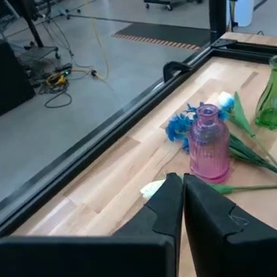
- From the jaws, how far left or right is the purple vase at (208, 142) (centimetres)? Spell it out.
- six centimetres right
- how far is the purple vase at (208, 142) in front of gripper along the direction its pointing
Give it in centimetres. Spell it out.
- twenty-three centimetres
